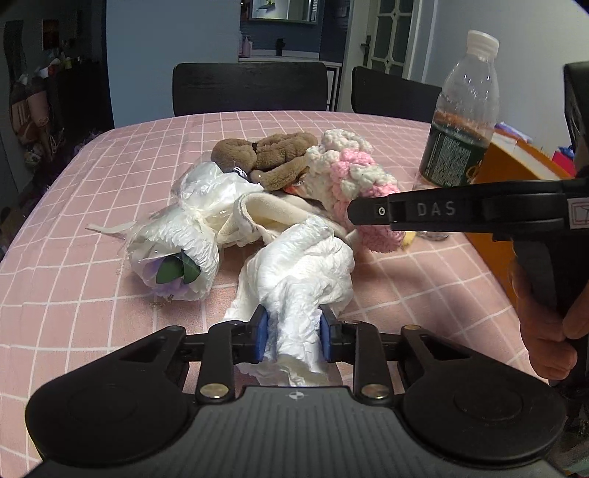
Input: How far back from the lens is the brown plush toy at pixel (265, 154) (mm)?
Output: Roughly 293 mm from the viewpoint.
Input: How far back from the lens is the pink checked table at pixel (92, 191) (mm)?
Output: Roughly 307 mm from the viewpoint.
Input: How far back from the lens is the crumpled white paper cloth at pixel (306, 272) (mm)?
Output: Roughly 149 mm from the viewpoint.
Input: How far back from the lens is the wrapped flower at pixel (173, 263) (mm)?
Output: Roughly 158 mm from the viewpoint.
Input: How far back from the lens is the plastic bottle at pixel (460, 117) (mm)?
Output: Roughly 196 mm from the viewpoint.
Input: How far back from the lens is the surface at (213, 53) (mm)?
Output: Roughly 1448 mm from the viewpoint.
